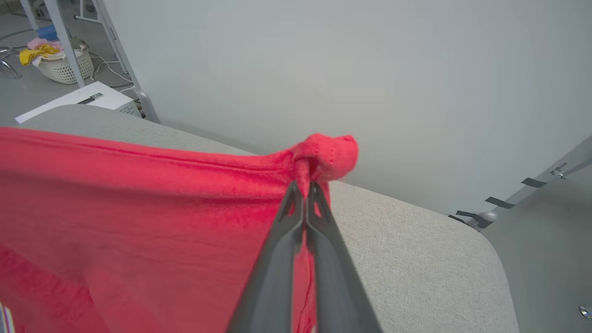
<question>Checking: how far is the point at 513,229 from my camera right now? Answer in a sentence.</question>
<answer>The z-distance from the camera to the point at 513,229 is 0.955 meters.</answer>
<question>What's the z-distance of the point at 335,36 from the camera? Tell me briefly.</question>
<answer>The point at 335,36 sits 0.444 meters from the camera.</answer>
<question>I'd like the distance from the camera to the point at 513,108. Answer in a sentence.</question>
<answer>The z-distance from the camera to the point at 513,108 is 0.412 meters.</answer>
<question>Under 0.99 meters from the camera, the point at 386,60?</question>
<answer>Yep</answer>
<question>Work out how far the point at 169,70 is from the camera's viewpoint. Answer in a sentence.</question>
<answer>The point at 169,70 has a depth from the camera of 0.680 meters.</answer>
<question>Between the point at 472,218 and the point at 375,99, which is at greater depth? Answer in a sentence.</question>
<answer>Seen from the camera, of the point at 472,218 and the point at 375,99 the further one is the point at 472,218.</answer>
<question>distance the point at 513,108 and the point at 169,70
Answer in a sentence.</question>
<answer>Between the point at 513,108 and the point at 169,70, the distance is 0.859 meters.</answer>
